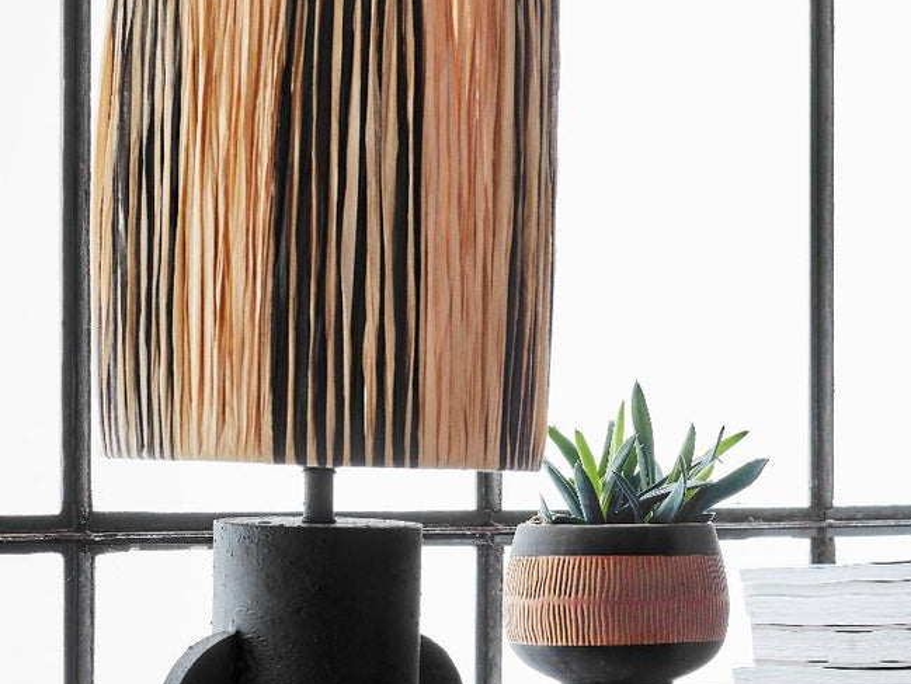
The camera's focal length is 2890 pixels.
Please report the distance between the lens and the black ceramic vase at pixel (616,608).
The camera is 213.5 cm from the black ceramic vase at pixel (616,608).

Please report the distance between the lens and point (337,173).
The camera is 178.8 cm from point (337,173).

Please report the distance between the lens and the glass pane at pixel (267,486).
The camera is 231.8 cm from the glass pane at pixel (267,486).

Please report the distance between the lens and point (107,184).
The camera is 183.7 cm from point (107,184).

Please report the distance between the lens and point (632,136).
The camera is 252.1 cm from point (632,136).

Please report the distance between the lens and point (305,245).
The camera is 178.6 cm from point (305,245).

